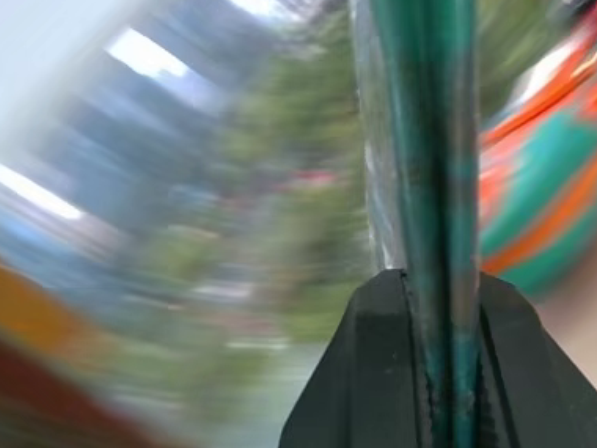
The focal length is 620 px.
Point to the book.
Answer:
(418, 66)

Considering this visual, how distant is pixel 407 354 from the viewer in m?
0.069

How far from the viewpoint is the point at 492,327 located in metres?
0.071

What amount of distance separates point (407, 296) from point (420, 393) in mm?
15

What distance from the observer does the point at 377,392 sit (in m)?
0.065

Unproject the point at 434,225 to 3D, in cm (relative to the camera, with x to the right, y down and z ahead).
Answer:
(1.4, 0.0, 6.5)

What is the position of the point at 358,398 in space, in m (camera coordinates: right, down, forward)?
(0.006, 0.018, 0.064)

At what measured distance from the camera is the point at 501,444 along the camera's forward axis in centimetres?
6.0

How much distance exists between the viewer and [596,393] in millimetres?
64

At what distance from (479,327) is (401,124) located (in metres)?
0.026

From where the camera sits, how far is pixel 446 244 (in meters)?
0.065

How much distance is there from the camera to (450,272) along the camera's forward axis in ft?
0.216

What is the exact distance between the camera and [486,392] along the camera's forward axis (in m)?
0.065
